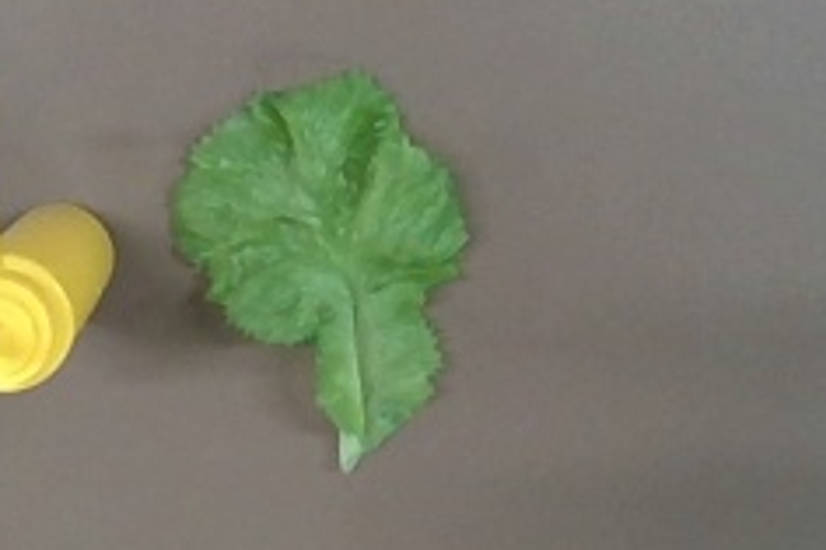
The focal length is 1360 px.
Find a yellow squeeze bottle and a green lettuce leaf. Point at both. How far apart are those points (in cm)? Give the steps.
Yellow squeeze bottle: at (12, 303), depth: about 44.1 cm
Green lettuce leaf: at (323, 229), depth: about 57.2 cm
Offset in the image plane: about 11.1 cm
Depth offset = 57.2 - 44.1 = 13.1 cm
Distance = sqrt(offset in the image plane^2 + depth offset^2) = sqrt(11.1^2 + 13.1^2) = 17.2 cm
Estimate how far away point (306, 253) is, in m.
0.572
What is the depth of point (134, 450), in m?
0.606
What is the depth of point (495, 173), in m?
0.586
